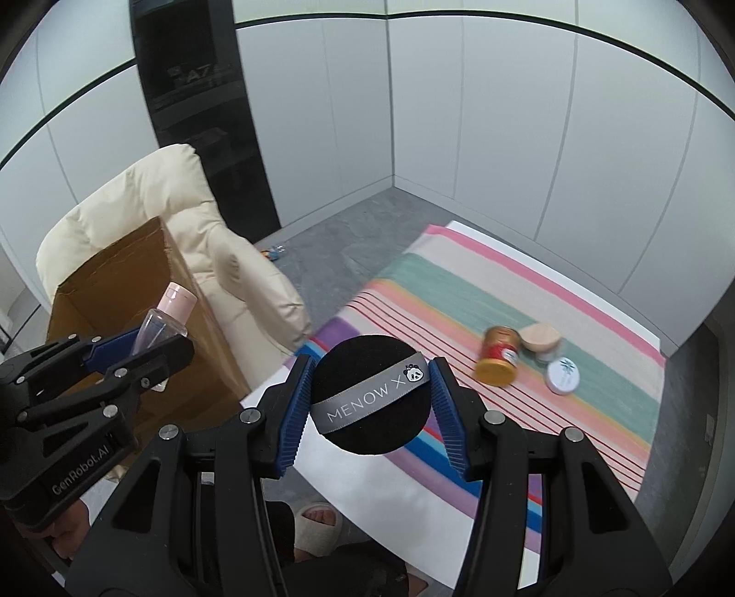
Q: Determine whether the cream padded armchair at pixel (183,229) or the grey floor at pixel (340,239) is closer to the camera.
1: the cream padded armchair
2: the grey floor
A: 1
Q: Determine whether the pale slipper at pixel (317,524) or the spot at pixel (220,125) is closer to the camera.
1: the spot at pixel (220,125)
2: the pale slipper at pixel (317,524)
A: 2
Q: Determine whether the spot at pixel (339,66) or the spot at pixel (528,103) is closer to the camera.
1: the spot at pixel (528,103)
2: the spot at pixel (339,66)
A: 1
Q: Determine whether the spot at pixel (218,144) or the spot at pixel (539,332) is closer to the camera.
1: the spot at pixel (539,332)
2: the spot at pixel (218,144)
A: 1
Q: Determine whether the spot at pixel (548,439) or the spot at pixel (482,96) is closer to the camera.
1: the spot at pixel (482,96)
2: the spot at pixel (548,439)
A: 2
